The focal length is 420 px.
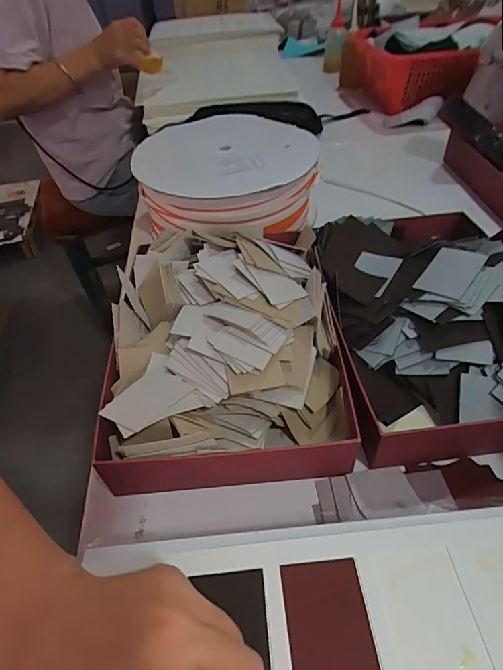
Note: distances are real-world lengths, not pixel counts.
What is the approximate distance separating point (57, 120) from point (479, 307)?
97.7 centimetres

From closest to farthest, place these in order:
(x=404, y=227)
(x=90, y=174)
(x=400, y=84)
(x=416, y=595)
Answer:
(x=416, y=595)
(x=404, y=227)
(x=400, y=84)
(x=90, y=174)

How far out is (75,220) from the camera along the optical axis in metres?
1.19

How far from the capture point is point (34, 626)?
7.25 inches

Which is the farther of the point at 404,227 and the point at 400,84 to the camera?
the point at 400,84

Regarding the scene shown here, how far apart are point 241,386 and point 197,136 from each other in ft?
1.47

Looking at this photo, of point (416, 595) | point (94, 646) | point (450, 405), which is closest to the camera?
point (94, 646)

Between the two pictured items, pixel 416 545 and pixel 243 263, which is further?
pixel 243 263

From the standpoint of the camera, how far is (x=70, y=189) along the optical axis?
3.600 ft

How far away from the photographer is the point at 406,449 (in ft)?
1.12

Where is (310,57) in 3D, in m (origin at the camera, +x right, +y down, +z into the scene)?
(0.179, -0.847, 1.277)

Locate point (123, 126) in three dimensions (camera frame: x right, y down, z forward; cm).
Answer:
(-31.8, -52.0, 104.3)

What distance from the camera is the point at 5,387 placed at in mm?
1484

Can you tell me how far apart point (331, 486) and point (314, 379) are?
0.308ft

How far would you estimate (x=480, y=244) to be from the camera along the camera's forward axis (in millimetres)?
479

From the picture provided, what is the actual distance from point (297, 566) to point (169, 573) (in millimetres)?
99

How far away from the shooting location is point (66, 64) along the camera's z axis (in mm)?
940

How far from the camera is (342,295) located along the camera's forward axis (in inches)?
17.89

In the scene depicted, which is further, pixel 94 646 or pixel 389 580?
pixel 389 580

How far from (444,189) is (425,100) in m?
0.29

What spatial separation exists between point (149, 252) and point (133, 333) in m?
0.11

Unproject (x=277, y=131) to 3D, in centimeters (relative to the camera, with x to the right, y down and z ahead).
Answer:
(3.9, -29.6, 61.1)

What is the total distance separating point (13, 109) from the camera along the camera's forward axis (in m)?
0.92
